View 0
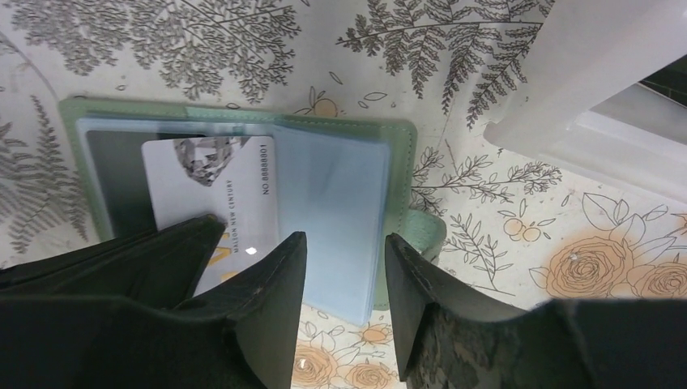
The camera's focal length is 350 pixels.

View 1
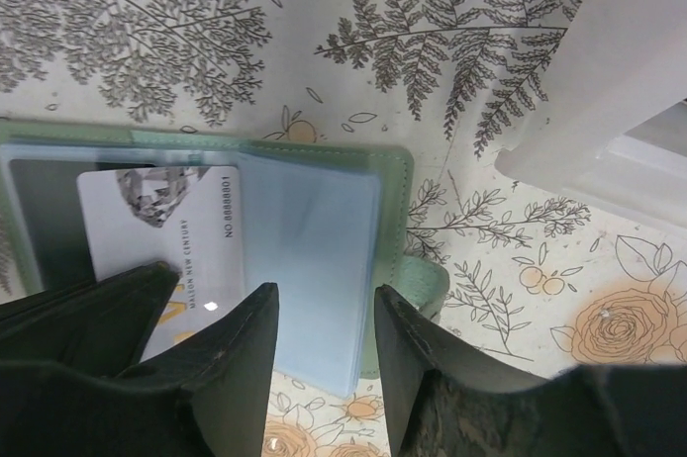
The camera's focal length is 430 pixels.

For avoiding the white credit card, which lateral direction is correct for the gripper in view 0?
Right.

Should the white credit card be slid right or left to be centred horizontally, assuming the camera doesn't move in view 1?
Right.

